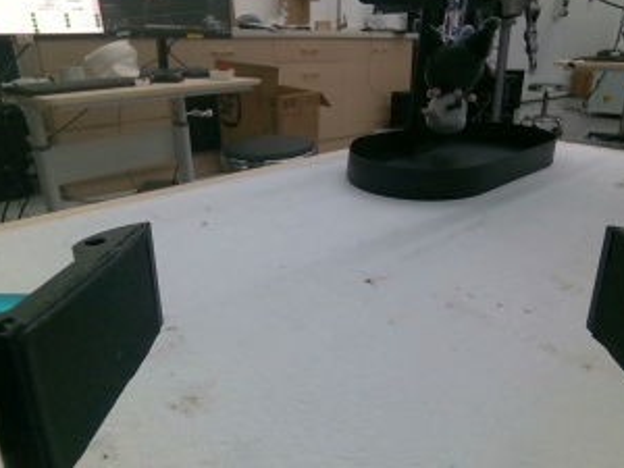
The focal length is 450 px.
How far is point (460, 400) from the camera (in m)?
0.18
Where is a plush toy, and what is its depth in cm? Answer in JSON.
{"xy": [456, 59], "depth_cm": 51.1}
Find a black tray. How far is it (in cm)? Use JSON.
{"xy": [473, 171], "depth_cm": 41.1}
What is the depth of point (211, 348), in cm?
21.7
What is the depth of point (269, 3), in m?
3.08
